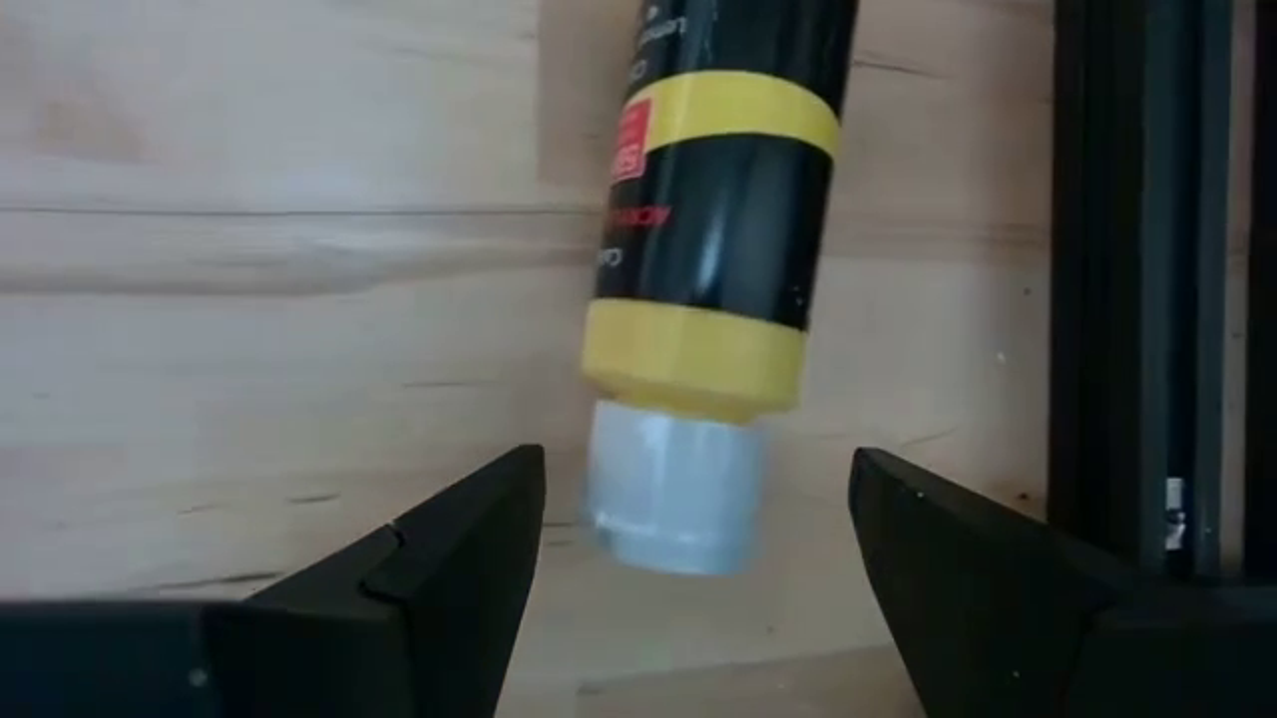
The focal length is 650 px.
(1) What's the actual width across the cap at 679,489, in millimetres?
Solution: About 25 millimetres.
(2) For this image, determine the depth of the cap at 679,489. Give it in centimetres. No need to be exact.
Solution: About 9 centimetres.
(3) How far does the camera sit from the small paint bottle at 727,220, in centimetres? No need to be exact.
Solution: About 9 centimetres.
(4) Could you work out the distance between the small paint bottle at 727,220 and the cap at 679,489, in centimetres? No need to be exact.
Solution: About 4 centimetres.
